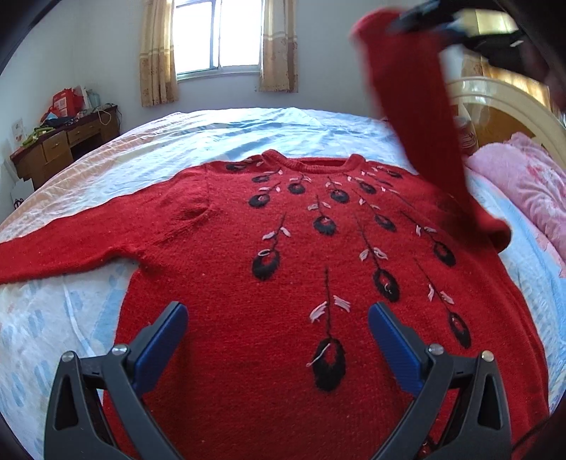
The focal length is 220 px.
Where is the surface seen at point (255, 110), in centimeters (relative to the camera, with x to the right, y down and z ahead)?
(-10.8, -66.1, 94.8)

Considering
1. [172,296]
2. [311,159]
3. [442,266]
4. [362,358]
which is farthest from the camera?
[311,159]

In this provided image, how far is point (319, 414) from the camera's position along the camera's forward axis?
7.3 centimetres

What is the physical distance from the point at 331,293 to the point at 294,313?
28mm

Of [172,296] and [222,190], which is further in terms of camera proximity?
[222,190]

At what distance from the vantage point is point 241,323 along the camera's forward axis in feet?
0.363

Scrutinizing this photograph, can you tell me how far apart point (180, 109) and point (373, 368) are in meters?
2.256

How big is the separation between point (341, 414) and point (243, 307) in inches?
3.15

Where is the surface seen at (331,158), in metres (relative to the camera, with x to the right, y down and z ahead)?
(0.091, -0.135, 0.328)

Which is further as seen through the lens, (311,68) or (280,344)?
(311,68)

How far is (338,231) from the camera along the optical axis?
0.568 feet

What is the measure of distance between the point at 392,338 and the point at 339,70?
2208mm

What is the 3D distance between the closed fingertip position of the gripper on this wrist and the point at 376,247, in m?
0.088

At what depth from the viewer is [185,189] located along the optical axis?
229mm

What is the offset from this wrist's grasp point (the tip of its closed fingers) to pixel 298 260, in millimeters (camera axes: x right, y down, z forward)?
(15, -21, 16)

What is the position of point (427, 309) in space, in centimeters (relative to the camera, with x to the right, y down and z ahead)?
(10.1, 4.6, 11.2)

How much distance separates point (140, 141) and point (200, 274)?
563 mm

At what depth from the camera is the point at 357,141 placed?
47.4 centimetres

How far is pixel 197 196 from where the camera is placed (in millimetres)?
212

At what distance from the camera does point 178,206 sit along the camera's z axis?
0.663ft

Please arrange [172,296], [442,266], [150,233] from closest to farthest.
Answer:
[172,296], [442,266], [150,233]

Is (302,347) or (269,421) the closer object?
(269,421)

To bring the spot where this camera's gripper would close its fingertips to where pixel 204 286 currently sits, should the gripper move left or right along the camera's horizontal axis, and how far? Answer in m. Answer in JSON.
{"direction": "left", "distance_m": 0.045}

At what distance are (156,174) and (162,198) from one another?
0.364ft

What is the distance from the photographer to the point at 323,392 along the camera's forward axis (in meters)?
0.082

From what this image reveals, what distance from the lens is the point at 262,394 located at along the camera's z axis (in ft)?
0.267

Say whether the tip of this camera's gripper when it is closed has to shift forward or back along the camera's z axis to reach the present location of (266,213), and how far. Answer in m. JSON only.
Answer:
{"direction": "forward", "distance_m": 0.063}
